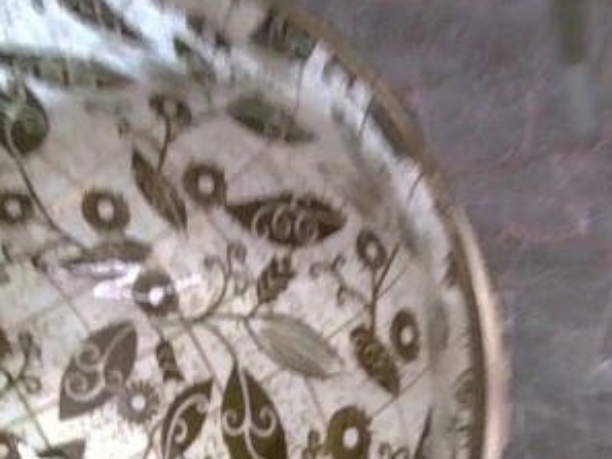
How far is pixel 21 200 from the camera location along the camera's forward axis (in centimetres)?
15.3

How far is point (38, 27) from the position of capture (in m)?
0.129

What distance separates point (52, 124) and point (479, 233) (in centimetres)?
8.8

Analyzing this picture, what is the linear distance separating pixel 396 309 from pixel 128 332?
56 mm

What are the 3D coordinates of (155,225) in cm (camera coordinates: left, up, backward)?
(2.8, 0.0, -15.7)

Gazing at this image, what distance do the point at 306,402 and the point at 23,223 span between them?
2.36 inches

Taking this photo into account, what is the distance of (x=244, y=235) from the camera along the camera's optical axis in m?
0.152

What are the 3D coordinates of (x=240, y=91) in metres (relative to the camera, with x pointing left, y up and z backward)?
(0.010, 0.021, -0.131)

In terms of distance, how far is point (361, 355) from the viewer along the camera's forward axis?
13.9 centimetres

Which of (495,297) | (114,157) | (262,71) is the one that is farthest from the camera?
(495,297)

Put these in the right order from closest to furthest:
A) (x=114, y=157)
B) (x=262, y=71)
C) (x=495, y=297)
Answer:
(x=262, y=71) < (x=114, y=157) < (x=495, y=297)

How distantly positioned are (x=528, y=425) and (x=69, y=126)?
106 mm

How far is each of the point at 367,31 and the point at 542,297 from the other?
7.8cm

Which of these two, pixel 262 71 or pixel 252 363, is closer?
pixel 262 71

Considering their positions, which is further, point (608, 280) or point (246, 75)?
point (608, 280)

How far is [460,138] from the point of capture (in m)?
0.184

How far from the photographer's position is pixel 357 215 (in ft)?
0.449

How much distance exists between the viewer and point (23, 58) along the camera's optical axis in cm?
13.4

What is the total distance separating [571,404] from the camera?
16.1 centimetres

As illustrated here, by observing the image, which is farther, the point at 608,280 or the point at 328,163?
the point at 608,280

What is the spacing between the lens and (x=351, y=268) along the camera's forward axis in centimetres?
14.0

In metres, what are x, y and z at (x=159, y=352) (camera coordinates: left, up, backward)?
(0.028, -0.024, -0.159)
